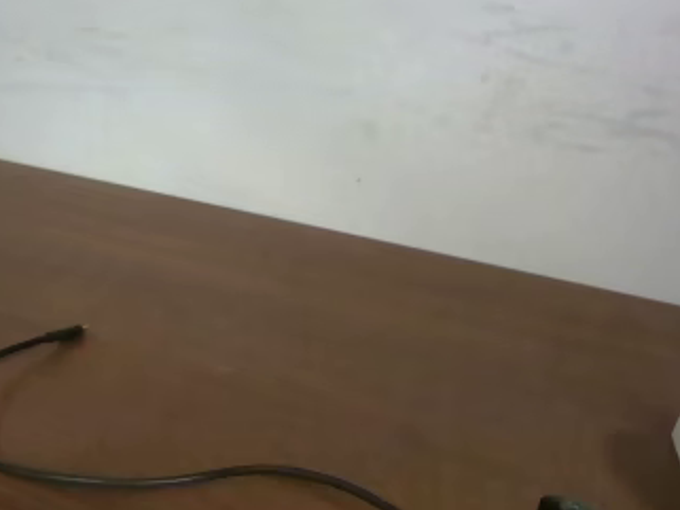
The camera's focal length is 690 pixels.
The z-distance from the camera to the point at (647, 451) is 0.435 m.
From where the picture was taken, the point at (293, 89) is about 0.610 m away.
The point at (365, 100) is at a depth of 0.603 m.
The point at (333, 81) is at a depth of 0.602 m.
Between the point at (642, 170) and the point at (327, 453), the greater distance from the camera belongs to the point at (642, 170).
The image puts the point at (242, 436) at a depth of 0.374 m.
